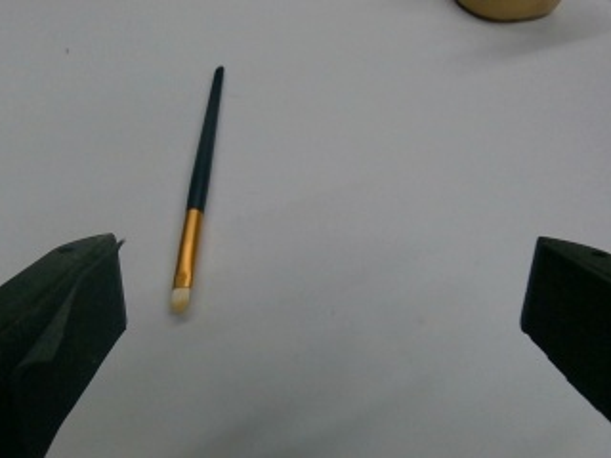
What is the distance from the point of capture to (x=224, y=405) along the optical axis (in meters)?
0.13

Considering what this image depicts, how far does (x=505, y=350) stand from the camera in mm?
153

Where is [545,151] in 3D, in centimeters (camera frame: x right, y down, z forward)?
(12.7, -4.1, 22.6)

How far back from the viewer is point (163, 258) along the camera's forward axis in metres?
0.16

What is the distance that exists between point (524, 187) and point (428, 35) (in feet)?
0.47

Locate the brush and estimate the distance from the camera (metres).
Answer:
(197, 180), 0.178 metres

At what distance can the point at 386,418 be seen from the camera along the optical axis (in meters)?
0.13

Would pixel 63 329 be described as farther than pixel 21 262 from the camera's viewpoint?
No

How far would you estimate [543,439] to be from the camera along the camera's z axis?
135 millimetres

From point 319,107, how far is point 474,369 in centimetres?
14.9

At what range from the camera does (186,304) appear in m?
0.14

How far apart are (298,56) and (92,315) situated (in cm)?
22.2

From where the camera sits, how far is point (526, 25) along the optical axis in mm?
312

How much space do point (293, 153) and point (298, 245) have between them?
0.178 ft

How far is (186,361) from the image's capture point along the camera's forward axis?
0.441 ft

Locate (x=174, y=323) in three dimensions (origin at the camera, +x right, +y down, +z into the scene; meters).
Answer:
(-0.046, 0.033, 0.142)

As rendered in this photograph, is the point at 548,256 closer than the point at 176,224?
Yes

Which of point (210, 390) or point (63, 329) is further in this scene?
point (210, 390)
